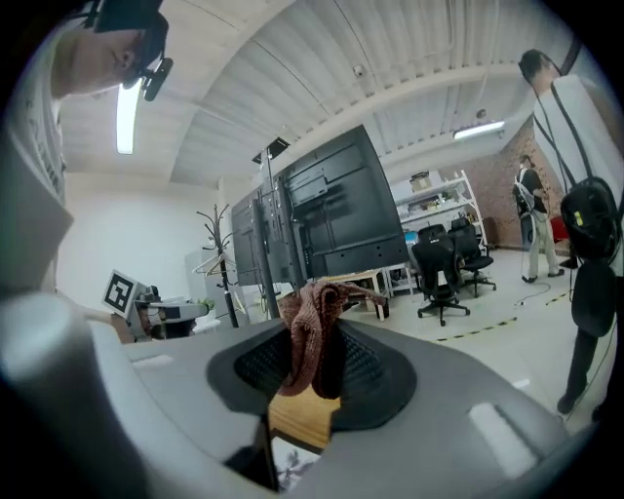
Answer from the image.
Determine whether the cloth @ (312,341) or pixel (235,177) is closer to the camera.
The cloth @ (312,341).
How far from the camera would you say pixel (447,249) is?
127.7 centimetres.
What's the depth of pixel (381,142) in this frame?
229.0 centimetres.
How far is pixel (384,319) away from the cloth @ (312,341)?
234.8 centimetres.
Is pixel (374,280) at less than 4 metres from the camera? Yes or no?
Yes.
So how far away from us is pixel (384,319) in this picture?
193.7 centimetres.
